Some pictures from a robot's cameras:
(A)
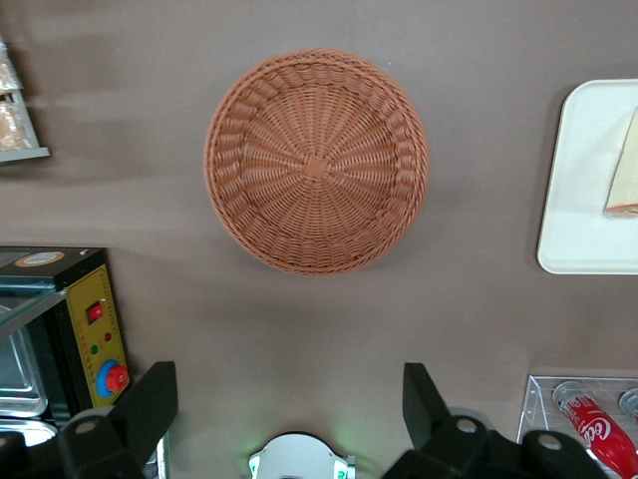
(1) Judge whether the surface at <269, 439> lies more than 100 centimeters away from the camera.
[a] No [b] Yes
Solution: a
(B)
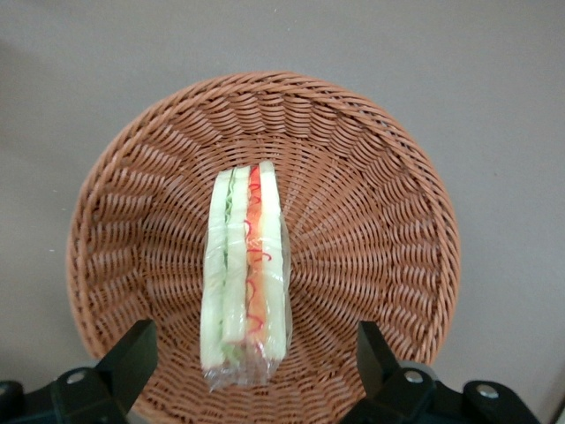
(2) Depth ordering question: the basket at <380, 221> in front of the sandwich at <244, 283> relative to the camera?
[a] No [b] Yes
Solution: a
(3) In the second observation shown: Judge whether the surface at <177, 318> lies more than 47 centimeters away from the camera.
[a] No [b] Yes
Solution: a
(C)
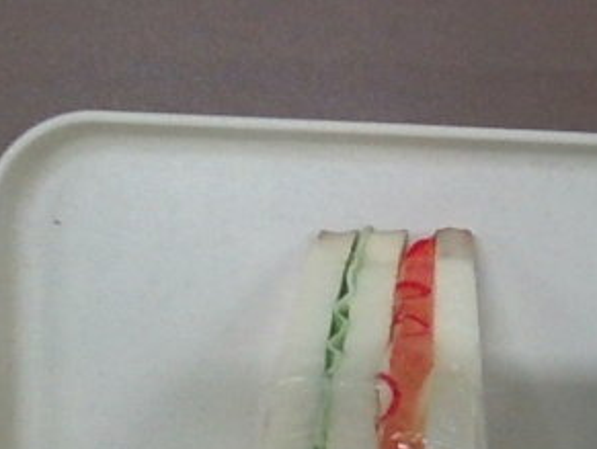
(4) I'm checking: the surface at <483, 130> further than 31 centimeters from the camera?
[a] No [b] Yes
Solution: a
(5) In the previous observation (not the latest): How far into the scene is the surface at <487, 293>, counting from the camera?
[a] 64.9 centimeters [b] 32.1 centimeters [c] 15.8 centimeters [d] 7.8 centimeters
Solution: b
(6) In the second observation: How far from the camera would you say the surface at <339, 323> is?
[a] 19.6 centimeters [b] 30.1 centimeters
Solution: b
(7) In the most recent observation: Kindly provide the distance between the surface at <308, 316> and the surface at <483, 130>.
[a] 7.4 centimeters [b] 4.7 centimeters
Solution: a
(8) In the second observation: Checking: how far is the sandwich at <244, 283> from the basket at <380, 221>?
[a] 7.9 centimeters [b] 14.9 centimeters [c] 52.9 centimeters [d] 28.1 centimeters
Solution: b
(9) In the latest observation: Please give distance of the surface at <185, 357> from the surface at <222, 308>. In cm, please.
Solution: 1.9 centimeters
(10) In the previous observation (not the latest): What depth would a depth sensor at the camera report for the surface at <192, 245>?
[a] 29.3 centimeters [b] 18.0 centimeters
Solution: a
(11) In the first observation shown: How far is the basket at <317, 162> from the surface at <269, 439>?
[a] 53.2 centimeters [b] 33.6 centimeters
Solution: a
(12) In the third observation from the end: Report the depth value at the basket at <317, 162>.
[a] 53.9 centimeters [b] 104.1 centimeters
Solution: a
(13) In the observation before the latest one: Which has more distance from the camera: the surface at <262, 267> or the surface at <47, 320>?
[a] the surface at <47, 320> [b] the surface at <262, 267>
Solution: a
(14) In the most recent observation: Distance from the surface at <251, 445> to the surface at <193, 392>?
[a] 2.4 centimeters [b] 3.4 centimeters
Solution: a
